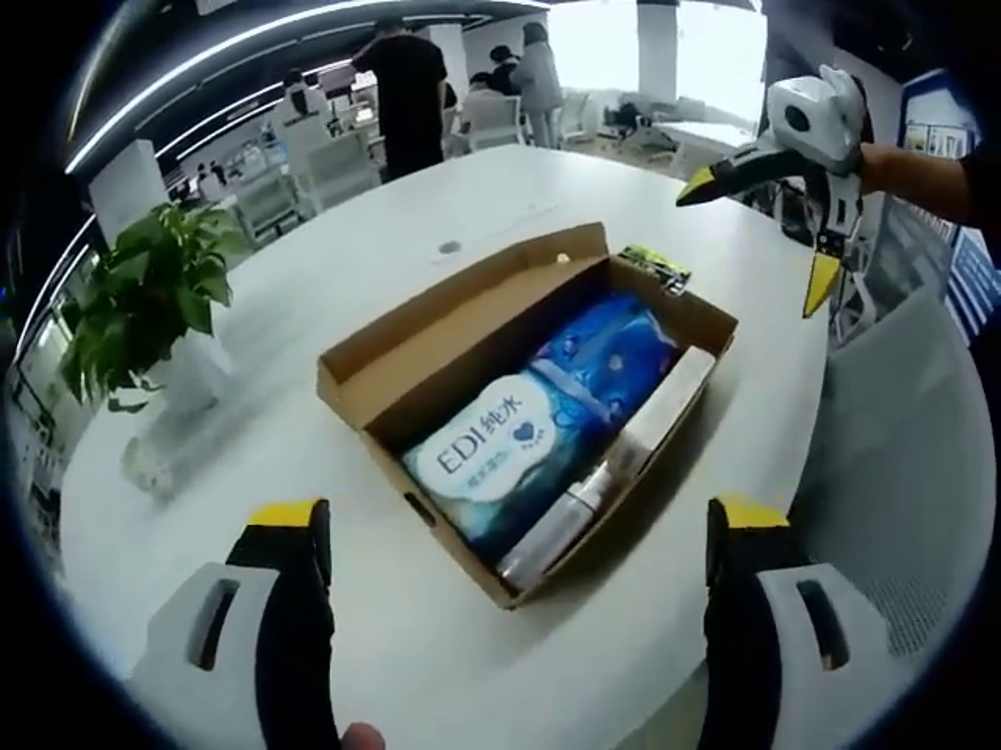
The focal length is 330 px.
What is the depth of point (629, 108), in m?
3.278
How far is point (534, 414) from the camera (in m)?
0.238
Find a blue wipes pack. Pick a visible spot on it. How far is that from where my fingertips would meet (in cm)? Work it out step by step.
Where the fingertips would meet: at (508, 489), depth ≈ 12.4 cm
Blue wipes pack: at (505, 457), depth ≈ 21.9 cm
Ahead = object depth - fingertip depth = 21.9 - 12.4 = 9.5 cm
Right of the fingertips ≈ -0.3 cm
Down from the fingertips ≈ 1.4 cm
Straight-line distance = √(ahead² + right² + down²) = √(9.5² + (-0.3)² + 1.4²) = 9.6 cm
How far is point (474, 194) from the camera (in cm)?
71.7
